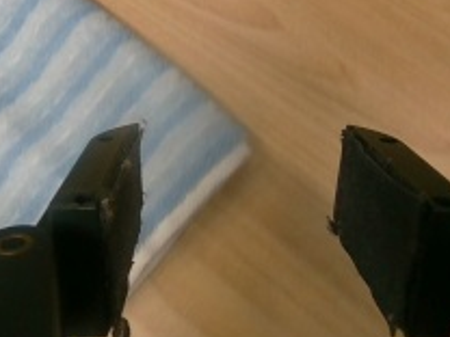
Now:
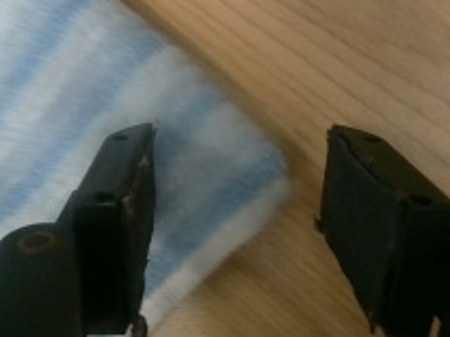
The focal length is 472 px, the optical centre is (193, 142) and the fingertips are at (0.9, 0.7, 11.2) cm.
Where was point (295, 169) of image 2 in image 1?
[256, 148]
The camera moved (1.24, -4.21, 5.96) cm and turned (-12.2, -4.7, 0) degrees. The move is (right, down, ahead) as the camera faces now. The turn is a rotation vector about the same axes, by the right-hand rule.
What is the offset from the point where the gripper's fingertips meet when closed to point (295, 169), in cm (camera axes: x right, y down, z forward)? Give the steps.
Same point in image 1: (256, 148)
Lens distortion: small
Corrected for the turn = (256, 148) rotated by (12.2, 4.7, 0) degrees = (298, 45)
Disparity in y = 45 − 169 = -124 px
Pixels from centre = 45 − 142 = -97 px
Depth = (focal length × move down − pixels from centre × move ahead) / disparity = (472 × (-4.21) − (-97) × 5.96) / (-124) = (-1987.12 − (-578.12)) / (-124) = -1409 / (-124) = 11.4 cm
Right of the camera = (x − centre x) × depth / focal length = (295 − 193) × 11.4 / 472 = 2.5 cm
Down from the camera = (y − centre y) × depth / focal length = (169 − 142) × 11.4 / 472 = 0.7 cm
From the fingertips = (right, down, depth) − fingertips = (2.5, 0.7, 11.4) − (0.9, 0.7, 11.2) = (1.6, 0.0, 0.2) cm
Between the fingers? yes
